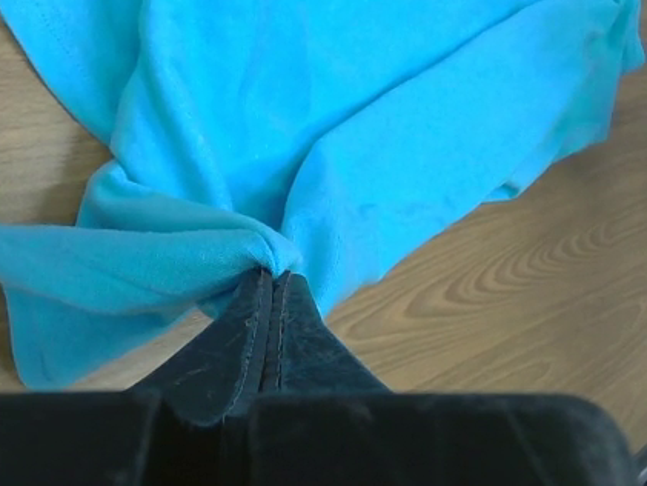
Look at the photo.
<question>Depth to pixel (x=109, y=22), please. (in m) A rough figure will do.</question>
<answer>0.23 metres.</answer>
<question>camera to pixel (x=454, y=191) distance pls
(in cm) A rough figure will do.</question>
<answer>34 centimetres.</answer>
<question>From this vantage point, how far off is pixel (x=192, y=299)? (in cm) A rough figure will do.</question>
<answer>16 centimetres.</answer>
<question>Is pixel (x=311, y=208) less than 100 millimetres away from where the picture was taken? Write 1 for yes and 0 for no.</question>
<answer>0</answer>
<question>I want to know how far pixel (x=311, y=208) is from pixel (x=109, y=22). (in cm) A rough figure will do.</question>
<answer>11 centimetres.</answer>
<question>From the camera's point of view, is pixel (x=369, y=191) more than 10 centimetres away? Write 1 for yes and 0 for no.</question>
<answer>1</answer>
